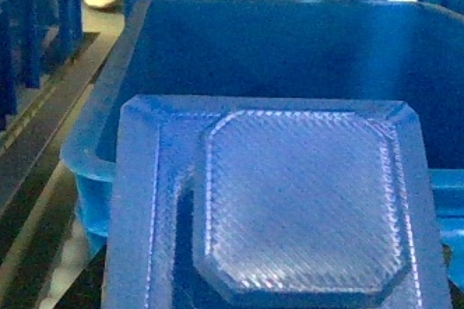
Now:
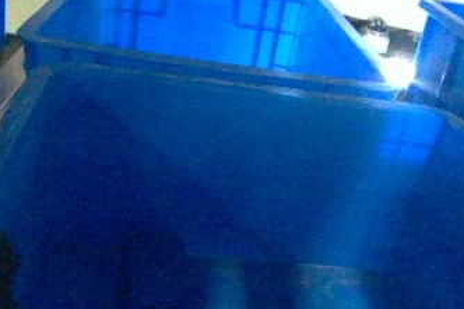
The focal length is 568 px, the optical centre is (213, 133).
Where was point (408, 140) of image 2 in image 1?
[400, 25]
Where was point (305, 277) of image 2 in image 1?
hidden
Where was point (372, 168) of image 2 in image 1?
[377, 50]
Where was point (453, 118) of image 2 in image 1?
[429, 4]
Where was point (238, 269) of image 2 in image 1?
hidden
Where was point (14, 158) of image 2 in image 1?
[145, 32]
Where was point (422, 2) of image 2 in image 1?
out of view
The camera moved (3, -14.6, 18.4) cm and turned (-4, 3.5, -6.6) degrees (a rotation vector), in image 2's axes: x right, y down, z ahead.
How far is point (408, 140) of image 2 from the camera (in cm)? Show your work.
Same point in image 1: (400, 25)
Lens distortion: small
With the camera's turn undone = (400, 25) rotated by (4, -3.5, 6.6) degrees = (378, 6)
Shift in y = 6 - 140 = -134 px
Pixels from centre = 6 - 133 = -127 px
Depth = (focal length * move down - pixels from centre * move ahead) / shift = (568 * (-14.6) - (-127) * 18.4) / (-134) = (-8292.8 - (-2336.8)) / (-134) = -5956 / (-134) = 44.4 cm
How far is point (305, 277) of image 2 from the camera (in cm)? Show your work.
Same point in image 1: hidden, so can't triangulate
Depth: about 47.9 cm
